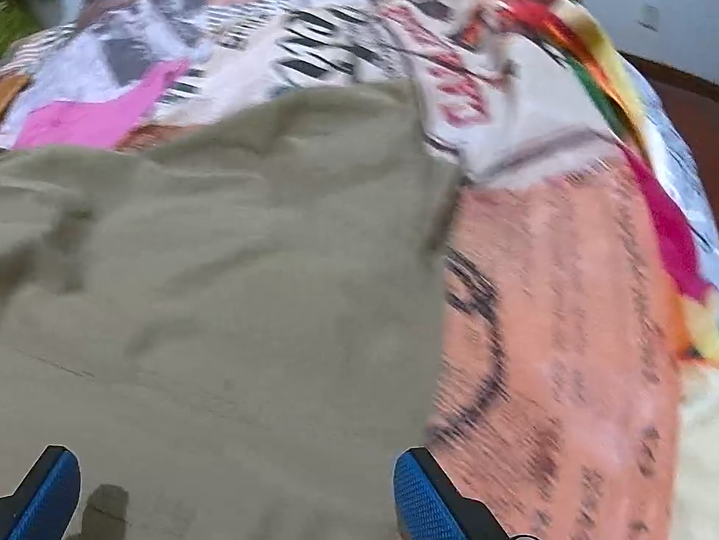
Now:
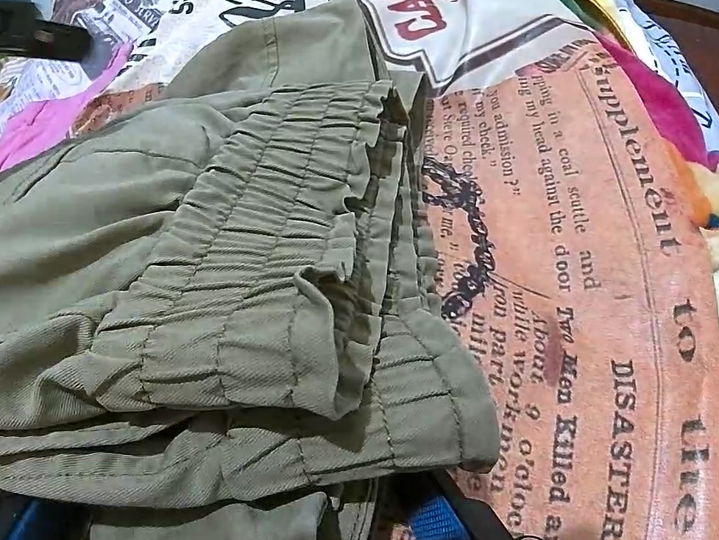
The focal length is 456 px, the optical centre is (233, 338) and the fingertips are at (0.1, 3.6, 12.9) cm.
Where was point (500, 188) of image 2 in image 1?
[518, 297]
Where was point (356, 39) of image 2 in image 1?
[408, 128]
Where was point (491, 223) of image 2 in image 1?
[506, 332]
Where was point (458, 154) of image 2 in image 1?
[485, 255]
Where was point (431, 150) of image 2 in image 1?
[461, 246]
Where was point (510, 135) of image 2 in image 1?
[533, 244]
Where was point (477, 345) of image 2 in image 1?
[484, 448]
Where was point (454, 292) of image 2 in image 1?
[471, 402]
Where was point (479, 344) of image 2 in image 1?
[485, 447]
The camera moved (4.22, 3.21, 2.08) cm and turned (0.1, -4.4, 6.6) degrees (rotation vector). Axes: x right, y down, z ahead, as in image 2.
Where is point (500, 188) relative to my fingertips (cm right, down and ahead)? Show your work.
Match in image 1: (518, 297)
Lens distortion: too large to triangulate
Estimated depth: about 19.1 cm
Right of the camera: about 13.4 cm
Down from the camera: about -7.5 cm
From the fingertips = (right, down, depth) - fingertips = (13.4, -7.5, 19.1) - (0.1, 3.6, 12.9) = (13.3, -11.1, 6.2) cm
Between the fingers? no
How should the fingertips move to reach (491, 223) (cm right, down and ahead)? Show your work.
Match in image 1: (506, 332)
Lens distortion: too large to triangulate
Estimated depth: about 18.0 cm
Right of the camera: about 11.8 cm
Down from the camera: about -5.3 cm
From the fingertips = (right, down, depth) - fingertips = (11.8, -5.3, 18.0) - (0.1, 3.6, 12.9) = (11.7, -8.9, 5.1) cm
Between the fingers? no
